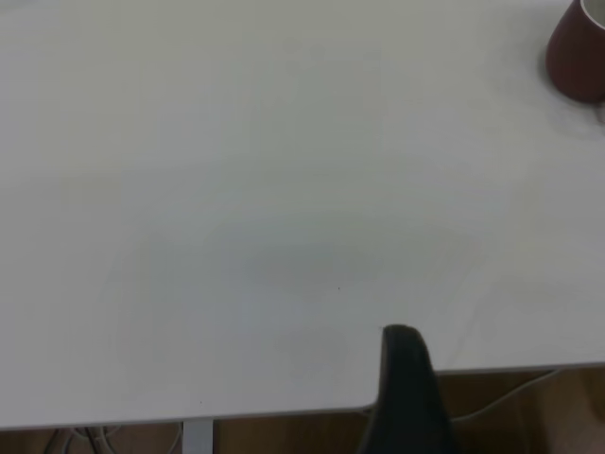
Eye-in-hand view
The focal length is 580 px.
**Question:** What depth does the camera see the red cup located at (579, 52) at in m? Round it.
**Answer:** 0.52 metres

**Question:** Point (383, 89) vs point (554, 333): is the first one nearer the camera?
**Answer:** no

**Question:** point (133, 130) vs point (412, 325), which is further away
**Answer:** point (133, 130)

**Question:** Distance of the red cup located at (579, 52) relative to point (578, 74) in m? Round it.
**Answer:** 0.02 metres

**Question:** How far is point (578, 74) from me, looking through this camera in m? Round it.
**Answer:** 0.53 metres

**Question:** Depth reading at point (117, 313) in m? Round it.
**Answer:** 0.48 metres

